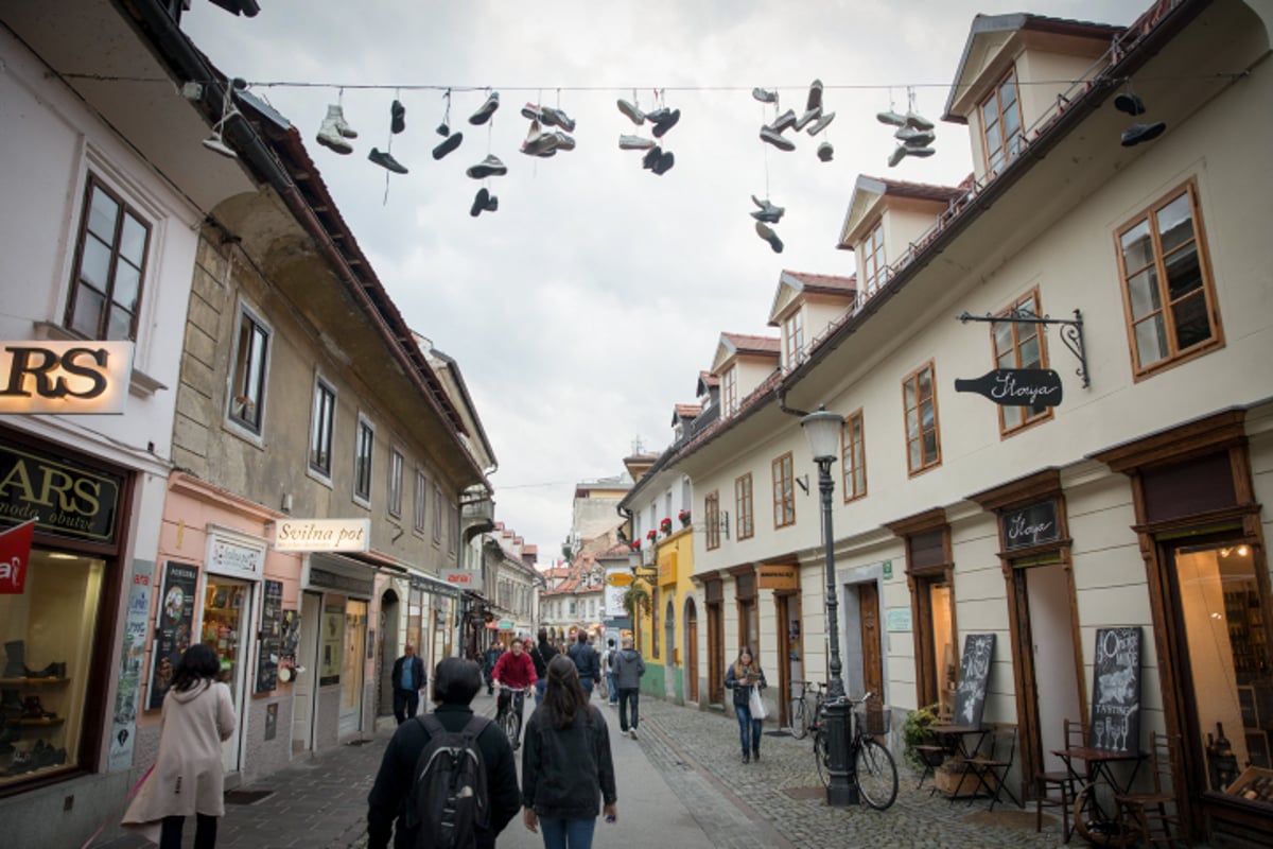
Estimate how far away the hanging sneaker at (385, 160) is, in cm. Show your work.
Edge pixels: (369, 151), (408, 172)
Actual size across the line of sight ≈ 37.9 cm
Size in pixels = √((408 - 369)² + (172 - 151)²) = 44 px
Focal length ≈ 870 px
Depth = focal length × actual size / size in pixels = 870 × 37.9 / 44 = 749.4 cm
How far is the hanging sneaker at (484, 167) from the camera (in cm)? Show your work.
Edge pixels: (466, 170), (507, 170)
Actual size across the line of sight ≈ 37.8 cm
Size in pixels = 507 - 466 = 41 px
Depth = focal length × actual size / size in pixels = 870 × 37.8 / 41 = 802.1 cm
